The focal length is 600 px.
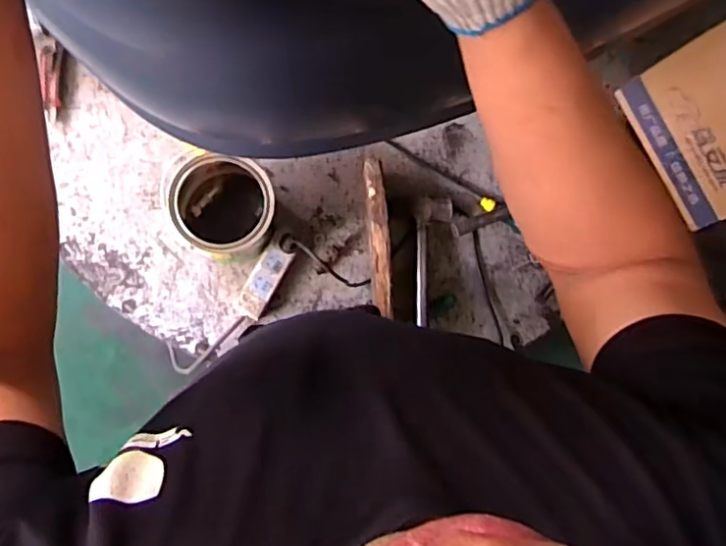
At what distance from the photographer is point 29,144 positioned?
13.24 inches

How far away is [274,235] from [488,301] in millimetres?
411

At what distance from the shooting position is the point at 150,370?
155.6 centimetres

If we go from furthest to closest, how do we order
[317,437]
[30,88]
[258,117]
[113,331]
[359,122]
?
[113,331] → [359,122] → [258,117] → [30,88] → [317,437]

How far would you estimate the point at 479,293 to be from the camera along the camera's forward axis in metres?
1.112

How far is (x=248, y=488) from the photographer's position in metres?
0.275

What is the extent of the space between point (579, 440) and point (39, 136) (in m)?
0.335

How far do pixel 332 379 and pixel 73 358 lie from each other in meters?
1.326

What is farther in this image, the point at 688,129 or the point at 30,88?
the point at 688,129

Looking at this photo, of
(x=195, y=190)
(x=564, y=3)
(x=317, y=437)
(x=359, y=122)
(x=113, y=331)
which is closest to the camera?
(x=317, y=437)

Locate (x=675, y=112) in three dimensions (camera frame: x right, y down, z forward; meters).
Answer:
(0.551, -0.283, 1.055)

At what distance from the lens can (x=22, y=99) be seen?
323mm

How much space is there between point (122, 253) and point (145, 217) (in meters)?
0.075

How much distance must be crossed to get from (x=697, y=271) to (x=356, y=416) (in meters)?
0.260

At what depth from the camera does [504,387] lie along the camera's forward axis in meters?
0.320

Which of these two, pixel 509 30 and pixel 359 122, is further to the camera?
pixel 359 122

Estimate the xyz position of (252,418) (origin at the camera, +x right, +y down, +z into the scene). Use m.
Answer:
(-0.059, 0.078, 0.320)

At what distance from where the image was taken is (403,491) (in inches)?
10.26

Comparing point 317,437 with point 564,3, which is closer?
point 317,437

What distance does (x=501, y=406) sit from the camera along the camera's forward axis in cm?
30.7

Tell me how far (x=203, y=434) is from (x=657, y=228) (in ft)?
1.034

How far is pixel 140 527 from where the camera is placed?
0.848ft

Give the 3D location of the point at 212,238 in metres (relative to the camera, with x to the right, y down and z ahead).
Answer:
(-0.260, -0.060, 1.034)
